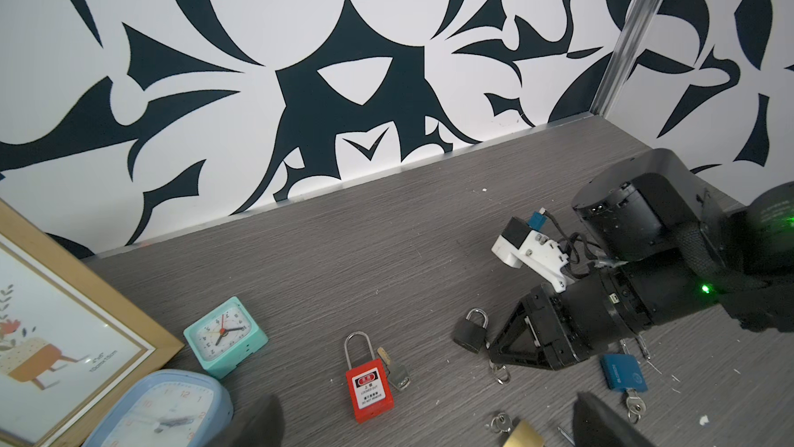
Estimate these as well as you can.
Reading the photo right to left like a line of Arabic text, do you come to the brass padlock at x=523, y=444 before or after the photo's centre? Before.
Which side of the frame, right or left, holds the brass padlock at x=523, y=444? Right.
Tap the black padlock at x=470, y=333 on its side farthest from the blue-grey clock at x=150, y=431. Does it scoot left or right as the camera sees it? Left.
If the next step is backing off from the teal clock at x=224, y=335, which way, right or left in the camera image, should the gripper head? Right.
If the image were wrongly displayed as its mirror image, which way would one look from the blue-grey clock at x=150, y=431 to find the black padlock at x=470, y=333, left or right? Left.
